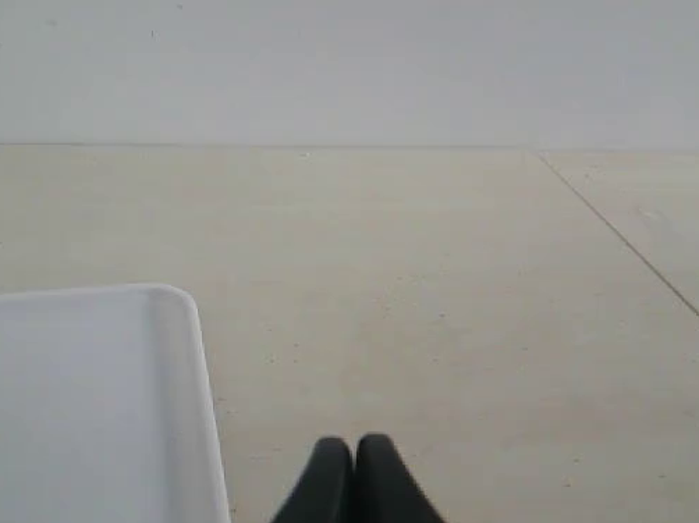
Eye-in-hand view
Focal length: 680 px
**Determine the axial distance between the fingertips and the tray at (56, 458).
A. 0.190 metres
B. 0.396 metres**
A.

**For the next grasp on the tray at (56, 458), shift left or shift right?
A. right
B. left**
B.

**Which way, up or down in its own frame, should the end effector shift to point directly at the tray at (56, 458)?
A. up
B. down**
B.

